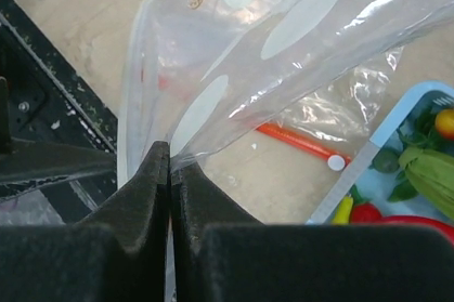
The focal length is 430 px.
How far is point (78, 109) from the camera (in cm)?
54.0
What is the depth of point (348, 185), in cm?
33.8
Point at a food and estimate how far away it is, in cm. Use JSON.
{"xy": [451, 119], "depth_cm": 33.6}
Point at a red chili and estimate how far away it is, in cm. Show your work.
Pixel: (364, 213)
Endpoints: (351, 212), (379, 212)
Size in the image = 379 − 351 = 28 px
Physical size ≈ 2.4 cm
Distance from the camera = focal length × physical size / size in the image = 430 × 2.4 / 28 = 36.9 cm
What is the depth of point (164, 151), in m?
0.129
